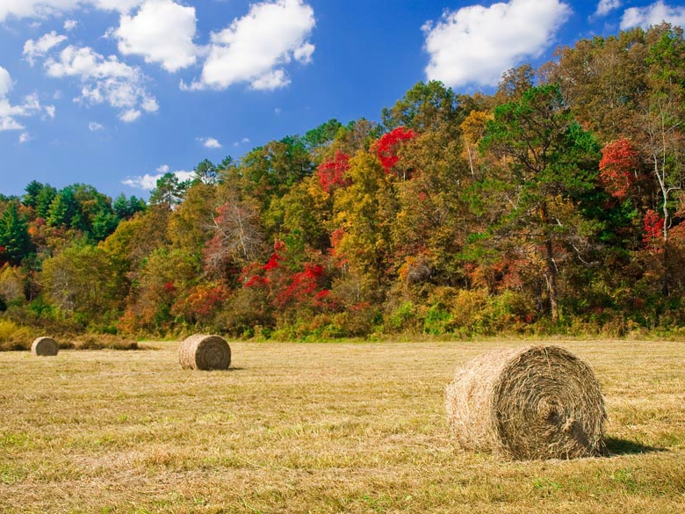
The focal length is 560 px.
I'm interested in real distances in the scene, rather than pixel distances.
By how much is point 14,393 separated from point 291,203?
1676 inches

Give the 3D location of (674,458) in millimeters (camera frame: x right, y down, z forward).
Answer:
(3614, 2186, 6064)

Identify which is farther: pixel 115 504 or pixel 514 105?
pixel 514 105

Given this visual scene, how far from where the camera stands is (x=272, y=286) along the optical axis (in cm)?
4312

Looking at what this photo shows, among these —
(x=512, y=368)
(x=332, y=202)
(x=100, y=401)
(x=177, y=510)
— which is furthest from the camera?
(x=332, y=202)

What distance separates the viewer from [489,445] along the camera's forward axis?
6.53 meters

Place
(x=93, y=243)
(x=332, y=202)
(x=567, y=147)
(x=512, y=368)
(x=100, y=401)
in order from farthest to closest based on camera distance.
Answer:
(x=93, y=243) → (x=332, y=202) → (x=567, y=147) → (x=100, y=401) → (x=512, y=368)

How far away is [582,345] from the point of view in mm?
22484

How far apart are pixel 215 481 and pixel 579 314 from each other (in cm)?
2806

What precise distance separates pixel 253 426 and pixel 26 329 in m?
23.9

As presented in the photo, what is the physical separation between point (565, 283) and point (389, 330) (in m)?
10.6

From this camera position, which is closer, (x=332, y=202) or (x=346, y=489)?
(x=346, y=489)

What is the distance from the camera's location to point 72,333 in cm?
3171

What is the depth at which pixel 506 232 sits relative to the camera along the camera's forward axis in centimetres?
3036

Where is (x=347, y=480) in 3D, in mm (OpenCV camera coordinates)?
(47, 2161, 5399)

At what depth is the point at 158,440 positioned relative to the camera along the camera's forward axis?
23.5 feet

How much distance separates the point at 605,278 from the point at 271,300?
2310 cm

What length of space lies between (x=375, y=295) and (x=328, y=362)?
2044 cm

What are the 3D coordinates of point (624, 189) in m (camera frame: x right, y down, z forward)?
(16.50, -3.95, 32.59)

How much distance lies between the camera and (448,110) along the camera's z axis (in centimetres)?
5605

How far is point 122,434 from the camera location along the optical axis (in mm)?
7421

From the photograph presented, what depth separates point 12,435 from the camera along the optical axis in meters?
7.47

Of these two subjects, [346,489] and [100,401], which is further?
[100,401]
